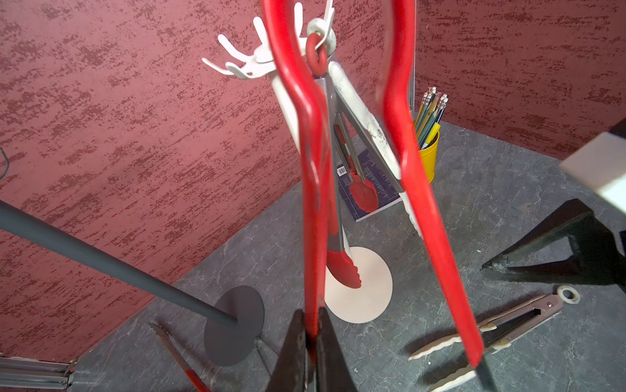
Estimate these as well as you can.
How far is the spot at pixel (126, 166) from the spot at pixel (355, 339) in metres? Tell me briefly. Straight line: 0.514 m.
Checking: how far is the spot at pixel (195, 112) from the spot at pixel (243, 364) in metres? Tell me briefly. It comes to 0.461 m.
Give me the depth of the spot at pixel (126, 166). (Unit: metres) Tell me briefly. Depth: 0.414 m.
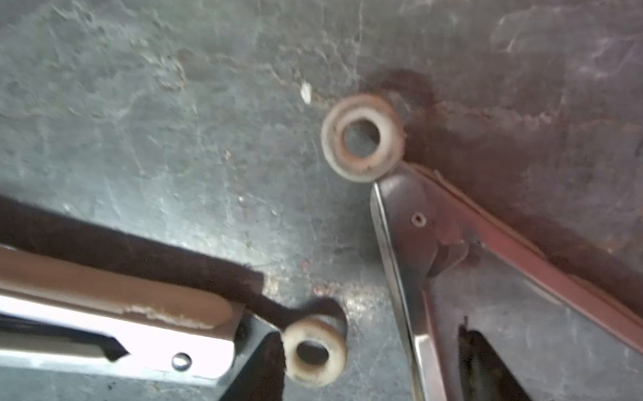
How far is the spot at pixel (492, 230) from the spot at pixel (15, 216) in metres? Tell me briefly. Straight line: 0.157 m.
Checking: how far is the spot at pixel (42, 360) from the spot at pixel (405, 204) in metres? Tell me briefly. It comes to 0.118 m.
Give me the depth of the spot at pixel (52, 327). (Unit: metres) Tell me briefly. Depth: 0.127 m.
